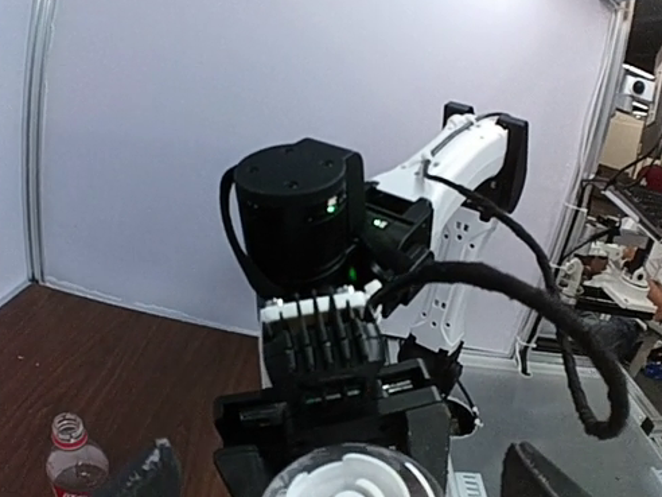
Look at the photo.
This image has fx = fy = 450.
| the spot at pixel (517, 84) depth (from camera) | 68 cm |
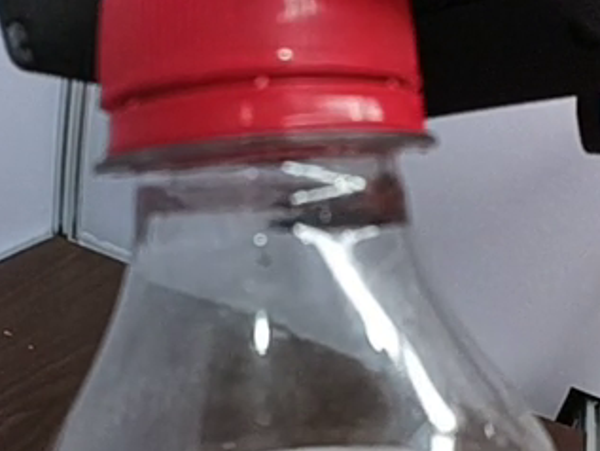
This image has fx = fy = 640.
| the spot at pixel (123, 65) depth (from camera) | 6 cm |
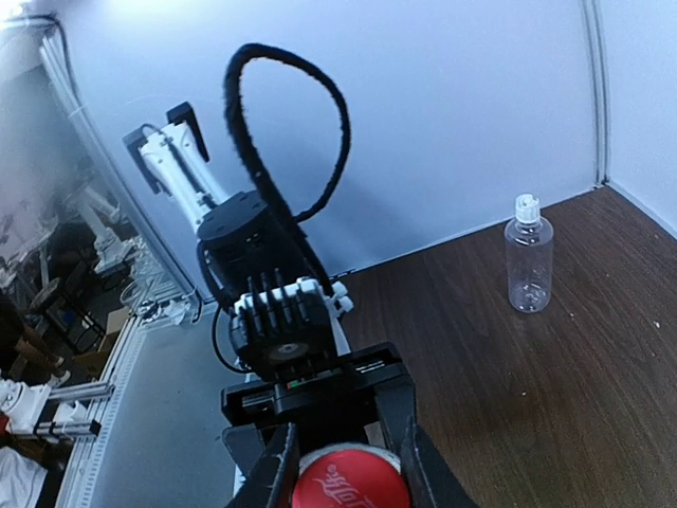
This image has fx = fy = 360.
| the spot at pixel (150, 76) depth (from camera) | 52 cm |
